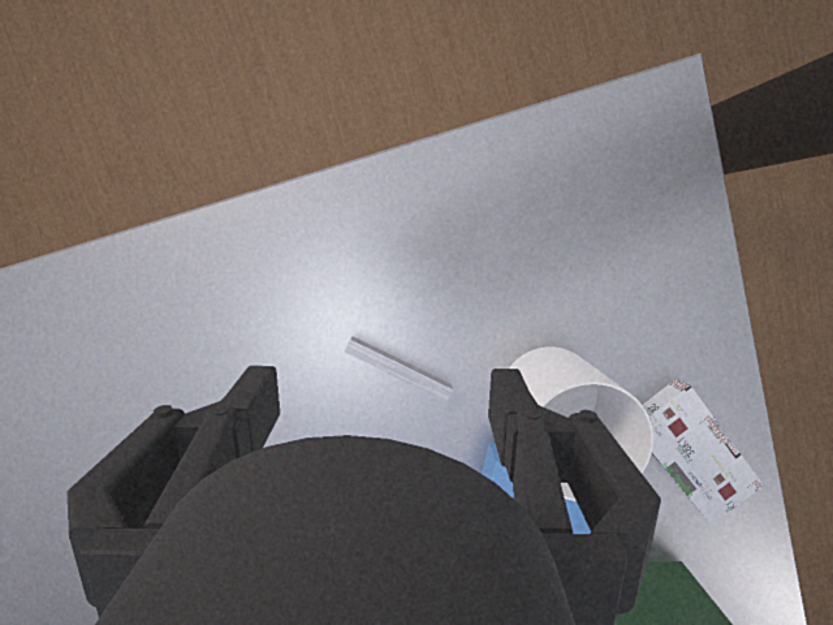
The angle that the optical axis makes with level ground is 81°.
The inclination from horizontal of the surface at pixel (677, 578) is 90°.
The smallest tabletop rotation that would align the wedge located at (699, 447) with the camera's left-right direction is 49°.
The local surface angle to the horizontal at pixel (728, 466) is 9°.
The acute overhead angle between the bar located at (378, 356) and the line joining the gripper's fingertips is 26°.
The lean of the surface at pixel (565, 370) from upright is 0°.
